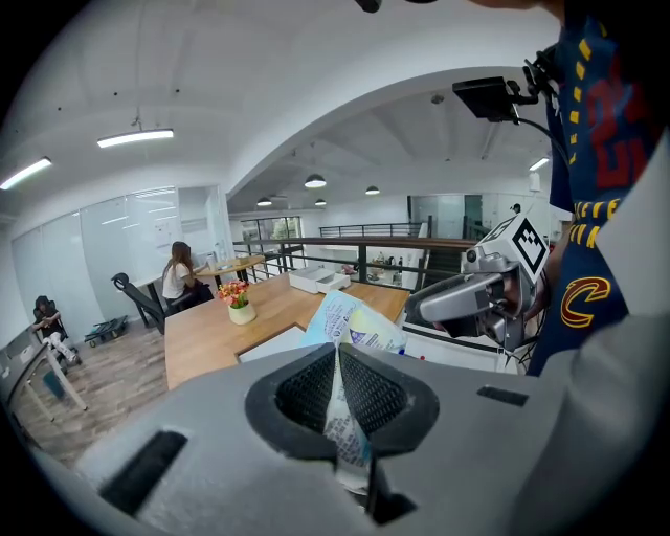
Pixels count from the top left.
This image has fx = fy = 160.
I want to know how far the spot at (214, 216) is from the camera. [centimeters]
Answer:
328.4 cm from the camera.
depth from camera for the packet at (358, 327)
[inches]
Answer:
About 4.9 in from the camera.
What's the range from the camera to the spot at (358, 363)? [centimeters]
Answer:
Around 8.4 cm.
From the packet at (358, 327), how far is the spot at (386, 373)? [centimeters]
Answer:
Roughly 5.9 cm in a straight line.
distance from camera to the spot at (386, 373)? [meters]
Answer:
It's about 0.066 m away.
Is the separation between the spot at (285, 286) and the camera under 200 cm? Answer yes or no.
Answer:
Yes.
